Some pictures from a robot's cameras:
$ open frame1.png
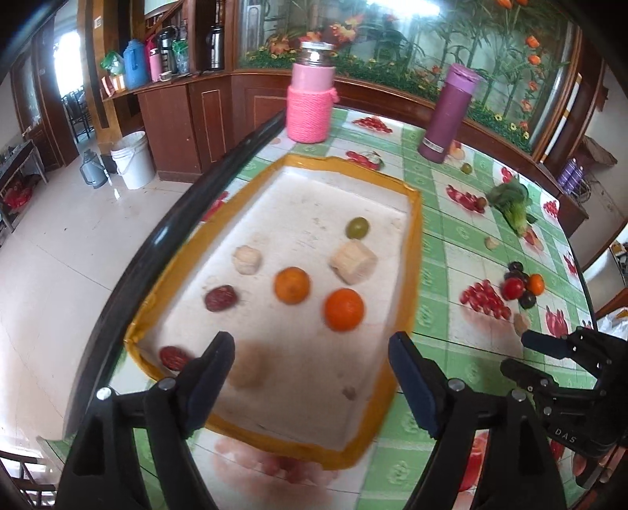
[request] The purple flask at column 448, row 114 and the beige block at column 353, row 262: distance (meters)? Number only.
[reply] 0.377
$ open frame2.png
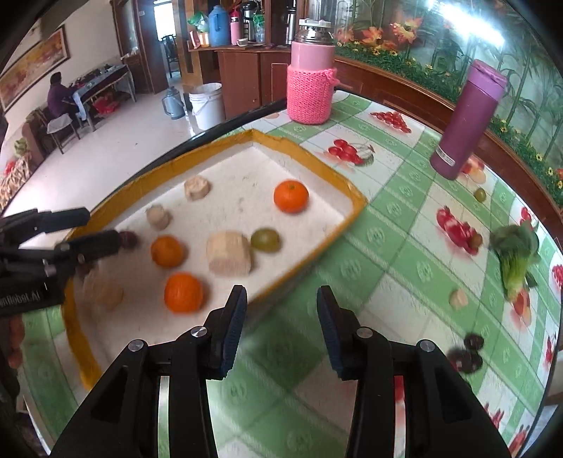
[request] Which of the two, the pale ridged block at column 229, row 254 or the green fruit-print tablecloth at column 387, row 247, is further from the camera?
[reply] green fruit-print tablecloth
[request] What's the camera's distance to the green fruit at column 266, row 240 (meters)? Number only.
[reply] 0.188
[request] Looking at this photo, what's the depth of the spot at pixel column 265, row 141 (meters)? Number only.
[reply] 0.257
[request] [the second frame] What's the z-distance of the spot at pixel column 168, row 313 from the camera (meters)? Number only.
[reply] 0.164
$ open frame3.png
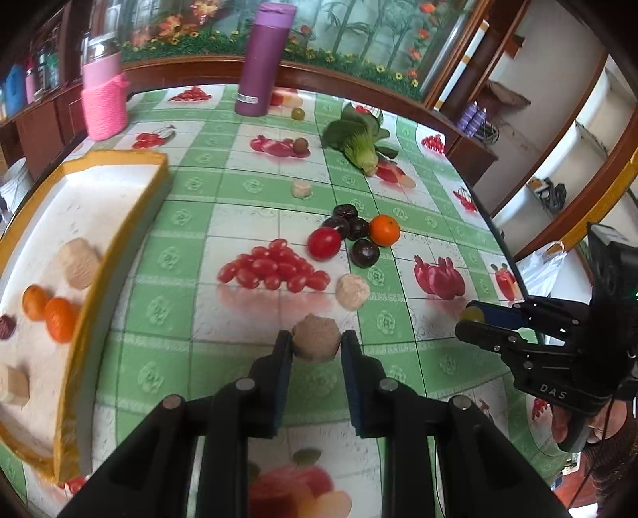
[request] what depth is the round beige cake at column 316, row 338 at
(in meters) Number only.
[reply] 0.111
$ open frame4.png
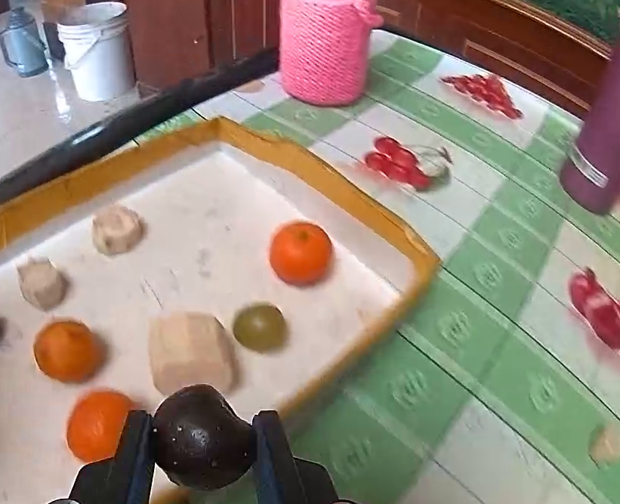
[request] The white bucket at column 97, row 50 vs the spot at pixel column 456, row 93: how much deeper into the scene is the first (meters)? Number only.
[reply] 1.090
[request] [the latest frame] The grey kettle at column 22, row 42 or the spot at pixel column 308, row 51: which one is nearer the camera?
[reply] spot at pixel column 308, row 51
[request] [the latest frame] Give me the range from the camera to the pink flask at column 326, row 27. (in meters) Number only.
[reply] 0.337
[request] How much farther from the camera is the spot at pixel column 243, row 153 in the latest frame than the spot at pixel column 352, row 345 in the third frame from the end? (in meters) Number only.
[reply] 0.242
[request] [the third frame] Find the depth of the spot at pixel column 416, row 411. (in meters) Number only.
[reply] 0.060
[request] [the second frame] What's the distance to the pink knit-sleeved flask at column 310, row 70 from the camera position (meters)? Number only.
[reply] 0.249
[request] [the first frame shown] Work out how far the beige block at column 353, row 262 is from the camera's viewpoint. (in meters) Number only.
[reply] 0.207
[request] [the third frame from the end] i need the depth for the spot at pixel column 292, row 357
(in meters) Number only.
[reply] 0.152
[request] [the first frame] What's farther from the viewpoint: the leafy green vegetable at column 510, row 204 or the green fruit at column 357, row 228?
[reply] leafy green vegetable
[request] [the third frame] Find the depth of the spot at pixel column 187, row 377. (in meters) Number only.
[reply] 0.141
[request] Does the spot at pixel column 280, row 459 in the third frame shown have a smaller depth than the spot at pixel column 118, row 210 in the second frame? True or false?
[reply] True
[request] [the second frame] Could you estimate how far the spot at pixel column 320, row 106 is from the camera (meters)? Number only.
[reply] 0.298
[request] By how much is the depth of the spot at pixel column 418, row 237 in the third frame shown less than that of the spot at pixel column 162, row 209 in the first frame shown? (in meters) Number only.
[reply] 0.986
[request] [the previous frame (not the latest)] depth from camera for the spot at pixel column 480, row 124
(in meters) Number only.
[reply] 0.961
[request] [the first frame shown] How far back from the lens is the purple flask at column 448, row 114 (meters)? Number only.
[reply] 0.325
